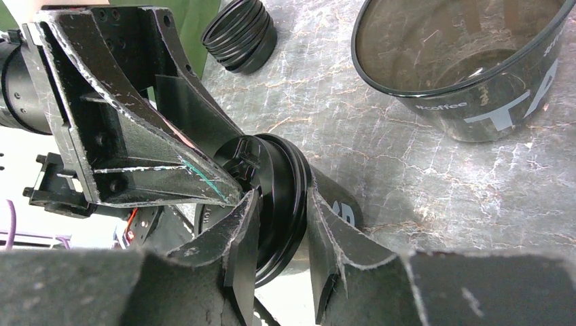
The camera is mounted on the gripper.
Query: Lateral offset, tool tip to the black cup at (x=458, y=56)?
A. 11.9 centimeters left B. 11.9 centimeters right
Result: B.
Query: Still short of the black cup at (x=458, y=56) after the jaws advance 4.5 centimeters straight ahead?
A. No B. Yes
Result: B.
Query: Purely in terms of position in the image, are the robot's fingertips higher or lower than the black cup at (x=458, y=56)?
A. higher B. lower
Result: B.
